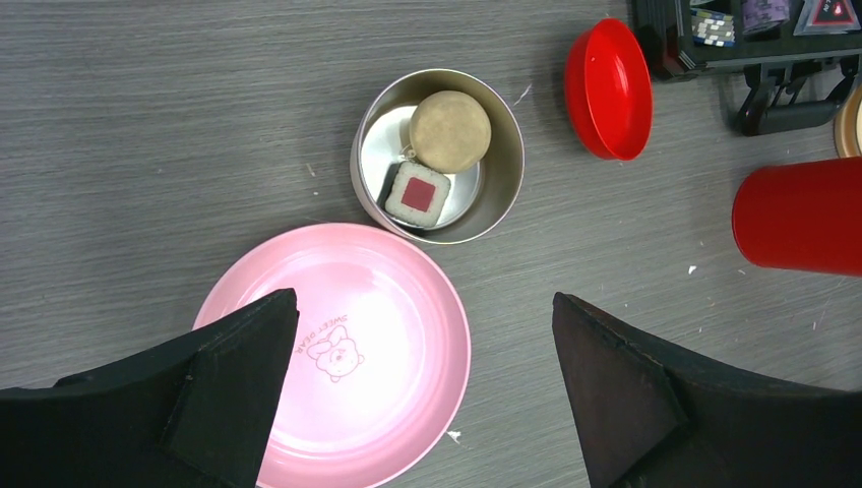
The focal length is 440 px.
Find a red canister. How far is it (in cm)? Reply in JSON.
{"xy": [797, 205], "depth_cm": 38.4}
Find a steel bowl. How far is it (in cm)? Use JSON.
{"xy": [483, 193], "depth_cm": 35.3}
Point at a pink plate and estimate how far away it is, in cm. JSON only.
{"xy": [378, 370], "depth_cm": 34.4}
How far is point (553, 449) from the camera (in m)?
0.397
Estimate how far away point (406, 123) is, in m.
0.337
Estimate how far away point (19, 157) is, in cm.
27.8
